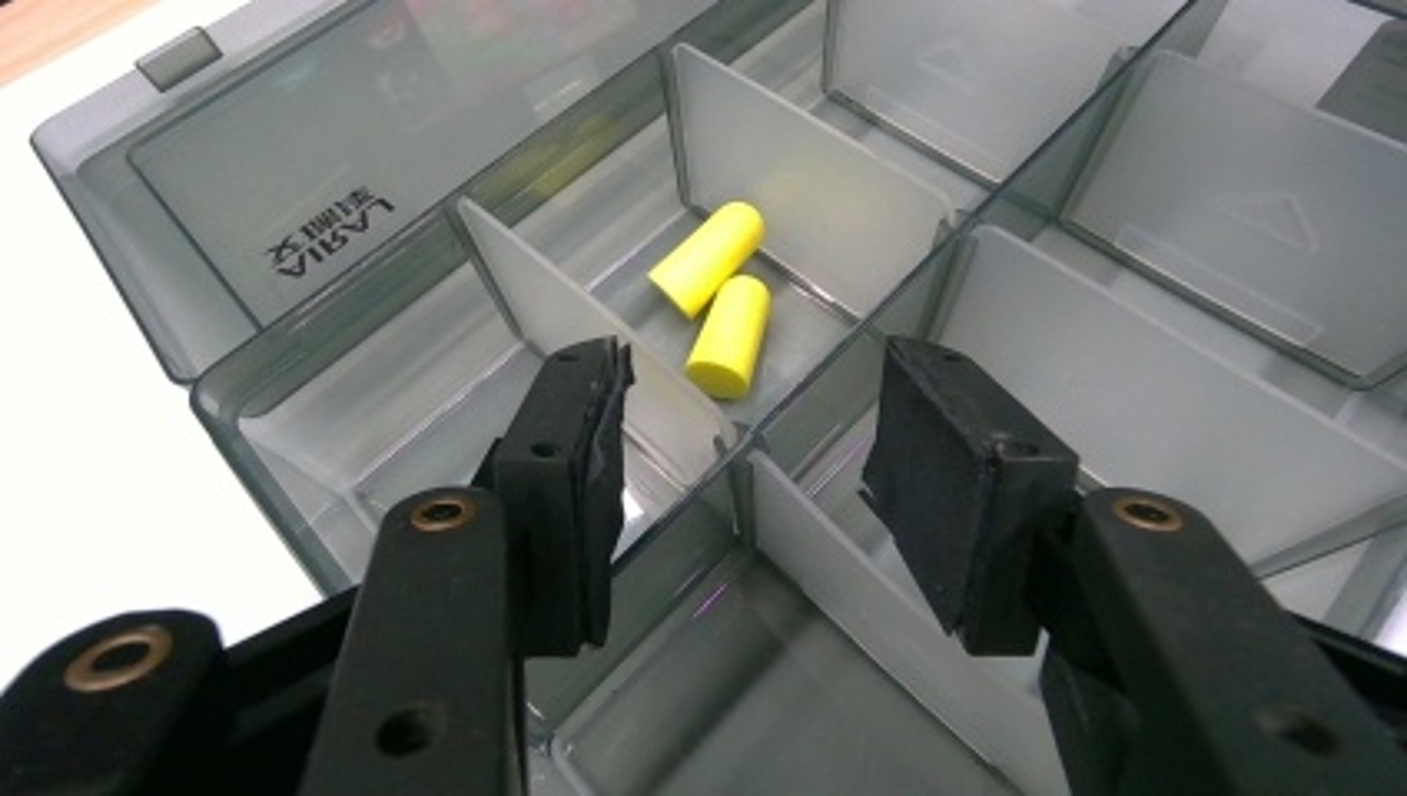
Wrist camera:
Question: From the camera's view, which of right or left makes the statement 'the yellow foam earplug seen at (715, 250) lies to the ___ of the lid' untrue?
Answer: left

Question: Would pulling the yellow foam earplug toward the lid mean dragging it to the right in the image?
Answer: no

